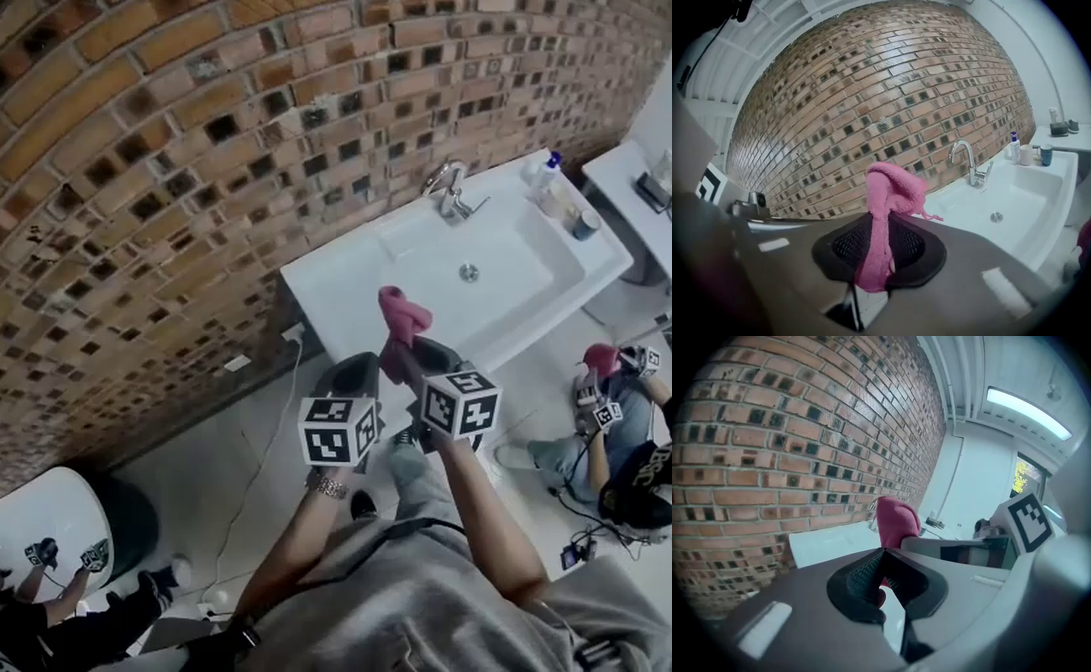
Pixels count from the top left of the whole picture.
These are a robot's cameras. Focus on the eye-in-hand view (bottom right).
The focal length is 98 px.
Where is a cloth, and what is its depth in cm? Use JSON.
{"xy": [896, 521], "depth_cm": 15.0}
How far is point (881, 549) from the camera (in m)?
0.101
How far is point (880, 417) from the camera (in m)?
0.404
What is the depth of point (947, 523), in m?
1.474
